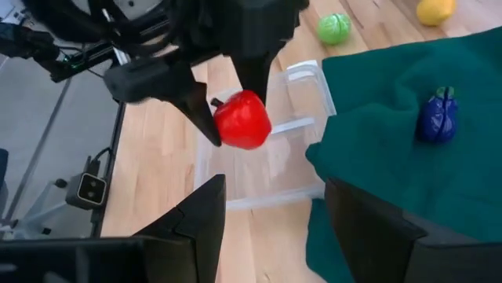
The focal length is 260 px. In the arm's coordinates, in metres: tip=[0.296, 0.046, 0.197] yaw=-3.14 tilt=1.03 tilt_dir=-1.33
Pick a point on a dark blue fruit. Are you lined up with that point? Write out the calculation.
Dark blue fruit: pixel (438, 116)
Spot straight below the gripper: (328, 268)
Gap right in the picture ≈ 0.140 m
Gap up in the picture ≈ 0.133 m
Picture right, in the arm's axes = (cos(yaw), sin(yaw)) = (cos(-3.14), sin(-3.14)) = (-1.000, -0.002)
Picture up, in the arm's axes = (-sin(yaw), cos(yaw)) = (0.002, -1.000)
Move = gap right × picture right + gap up × picture up = 0.140 × (-1.000, -0.002) + 0.133 × (0.002, -1.000) = (-0.140, -0.133) m
Target = tip + move = (0.296, 0.046) + (-0.140, -0.133) = (0.156, -0.087) m
Length of the move = √((-0.140)² + (-0.133)²) = 0.193 m
Lined up (within 0.02 m)? 0.193 ≥ 0.02, so no
